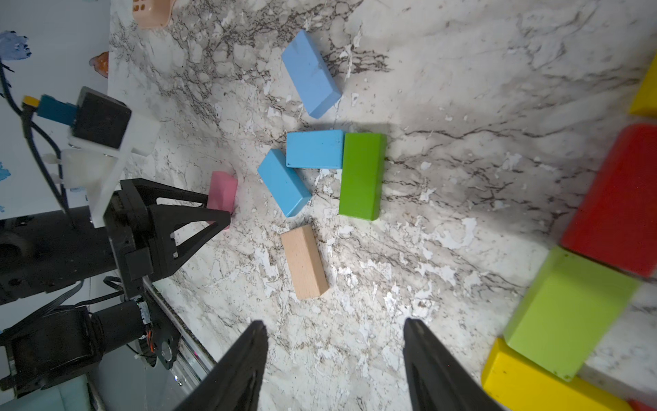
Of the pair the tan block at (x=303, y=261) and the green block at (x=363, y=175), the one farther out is the tan block.
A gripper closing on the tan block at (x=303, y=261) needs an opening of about 0.033 meters.
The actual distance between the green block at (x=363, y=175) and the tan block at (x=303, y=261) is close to 0.092 meters.
